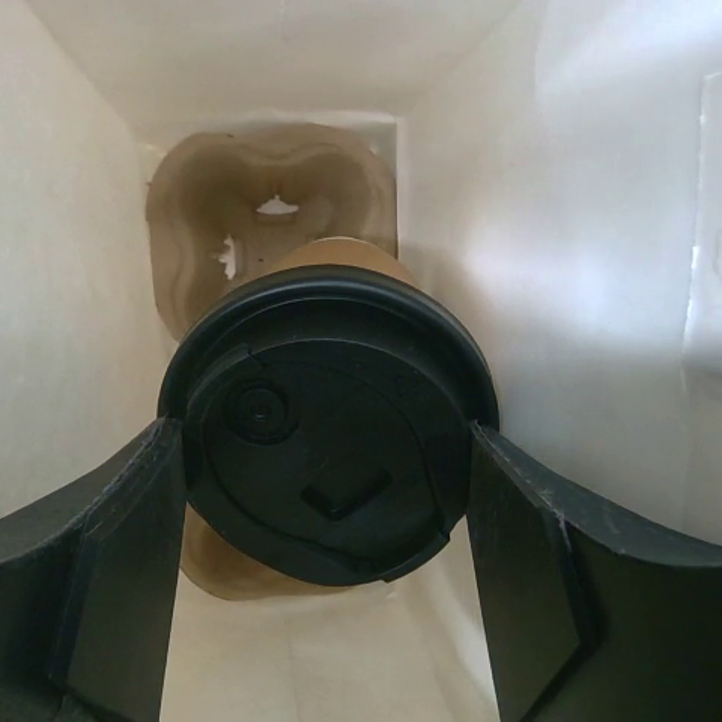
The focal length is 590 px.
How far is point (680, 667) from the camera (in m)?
0.058
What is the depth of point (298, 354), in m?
0.132
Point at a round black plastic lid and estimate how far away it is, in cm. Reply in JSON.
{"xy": [330, 390], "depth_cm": 13.7}
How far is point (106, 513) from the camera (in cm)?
8.9
